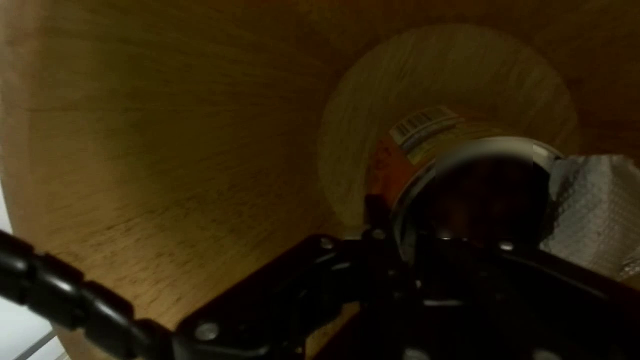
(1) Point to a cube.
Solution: Cube not found.
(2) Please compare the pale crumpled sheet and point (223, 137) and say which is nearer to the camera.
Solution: The pale crumpled sheet.
